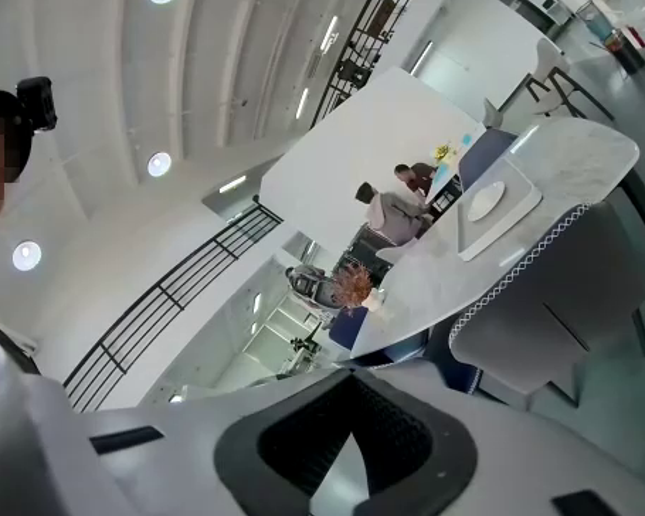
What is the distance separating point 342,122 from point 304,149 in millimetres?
980

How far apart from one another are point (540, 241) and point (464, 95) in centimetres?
561.8

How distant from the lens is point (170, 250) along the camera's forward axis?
4.295 metres

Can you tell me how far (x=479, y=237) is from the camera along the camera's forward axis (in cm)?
43.9

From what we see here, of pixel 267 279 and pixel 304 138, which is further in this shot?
pixel 267 279

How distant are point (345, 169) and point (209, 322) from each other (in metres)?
3.851

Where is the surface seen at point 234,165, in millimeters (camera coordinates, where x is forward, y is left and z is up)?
(6110, 2677, 2772)

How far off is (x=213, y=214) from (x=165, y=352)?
3.263 m

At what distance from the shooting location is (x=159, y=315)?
363.5cm

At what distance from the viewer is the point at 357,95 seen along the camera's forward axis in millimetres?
2922

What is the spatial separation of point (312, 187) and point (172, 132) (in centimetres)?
409.9

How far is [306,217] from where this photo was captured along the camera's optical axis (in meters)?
4.881

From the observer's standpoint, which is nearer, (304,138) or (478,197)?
(478,197)

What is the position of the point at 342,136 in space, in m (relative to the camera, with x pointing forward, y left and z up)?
(3.418, -0.297, 2.081)

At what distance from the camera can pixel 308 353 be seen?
4542mm

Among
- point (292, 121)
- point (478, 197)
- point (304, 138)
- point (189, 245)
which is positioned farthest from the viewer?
point (292, 121)

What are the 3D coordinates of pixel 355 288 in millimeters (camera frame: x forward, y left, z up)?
(993, -152, -143)

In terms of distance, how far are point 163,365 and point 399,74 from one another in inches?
239.69

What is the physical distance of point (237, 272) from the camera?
452.8 cm

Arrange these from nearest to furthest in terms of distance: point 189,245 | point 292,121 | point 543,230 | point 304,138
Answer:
point 543,230
point 304,138
point 189,245
point 292,121

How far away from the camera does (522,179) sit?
39.9cm

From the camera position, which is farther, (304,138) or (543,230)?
(304,138)

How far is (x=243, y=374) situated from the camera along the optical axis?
17.542 ft
